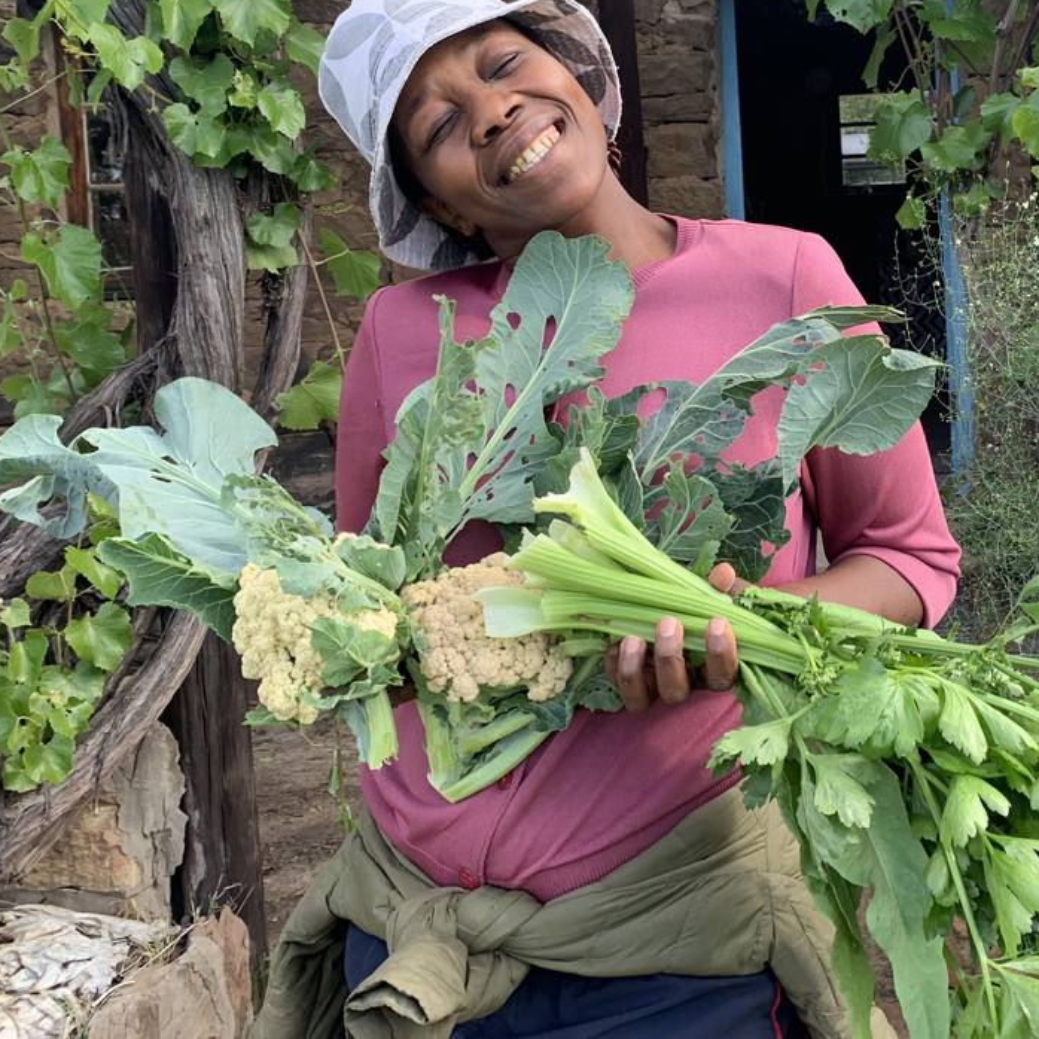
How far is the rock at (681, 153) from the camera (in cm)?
462.1
